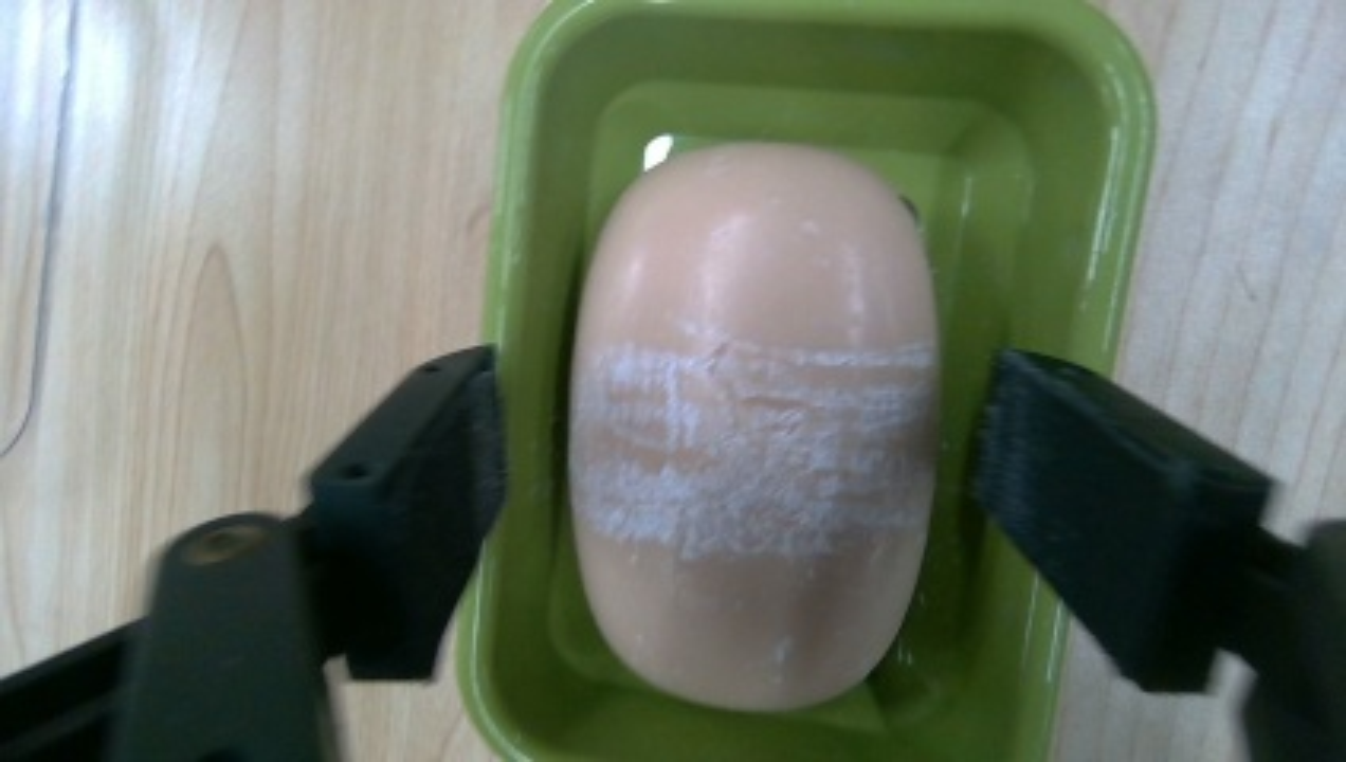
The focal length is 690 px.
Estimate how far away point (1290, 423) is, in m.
0.121
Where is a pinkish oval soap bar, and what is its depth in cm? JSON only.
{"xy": [753, 373], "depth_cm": 8.4}
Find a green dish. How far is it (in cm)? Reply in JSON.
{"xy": [979, 93], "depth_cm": 10.4}
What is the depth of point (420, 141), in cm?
14.0
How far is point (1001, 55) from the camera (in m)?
0.095
